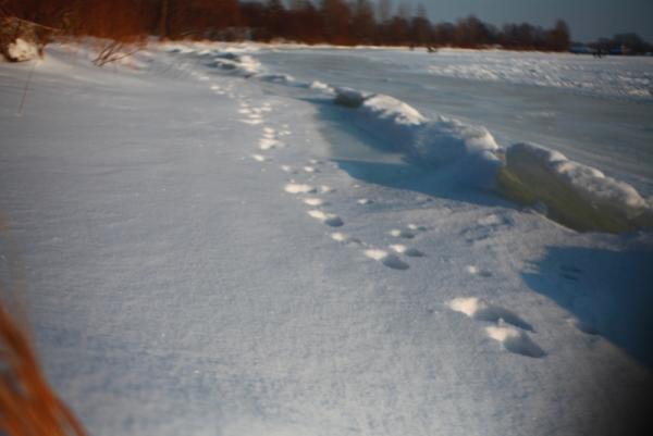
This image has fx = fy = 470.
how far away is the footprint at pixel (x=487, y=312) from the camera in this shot approximately 91.6 cm
